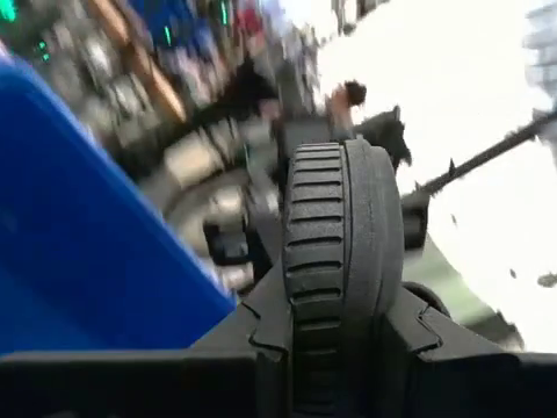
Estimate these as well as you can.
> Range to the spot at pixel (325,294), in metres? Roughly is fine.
0.07 metres
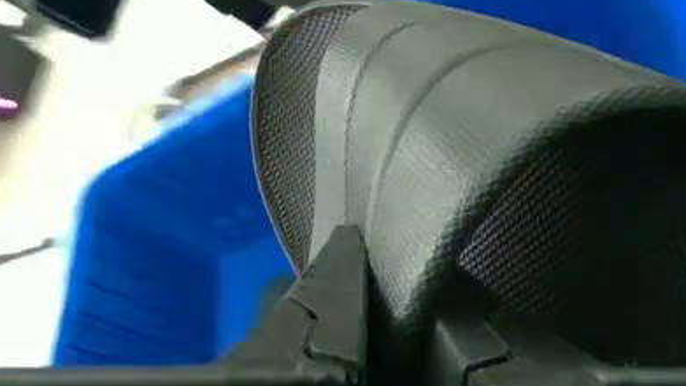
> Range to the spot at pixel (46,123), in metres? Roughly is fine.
3.15 metres
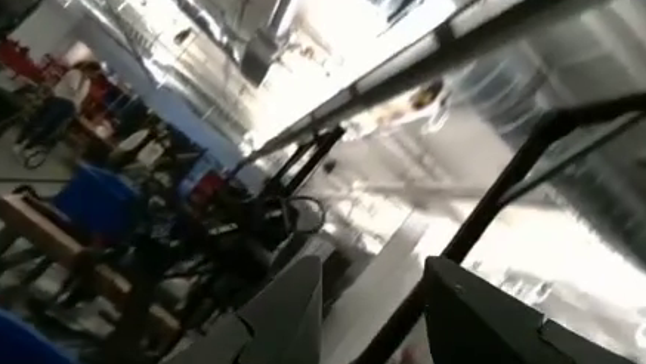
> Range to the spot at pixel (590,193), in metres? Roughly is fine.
2.66 metres
